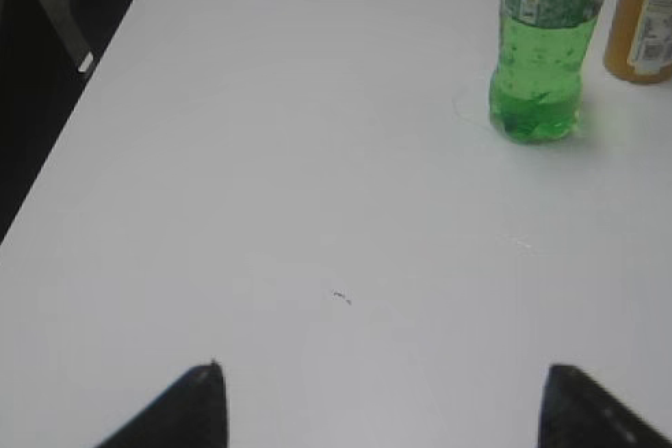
Operator: Would the gripper still be short of the green sprite bottle @ [544, 44] after advancing 30 inches in the direction it points?
Robot: No
Operator: Where's the orange juice bottle @ [663, 2] relative to the claw, left or right?
Robot: Right
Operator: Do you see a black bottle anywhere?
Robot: No
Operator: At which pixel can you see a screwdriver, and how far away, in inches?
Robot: Not in view
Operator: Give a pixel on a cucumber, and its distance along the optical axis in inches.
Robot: No cucumber in view
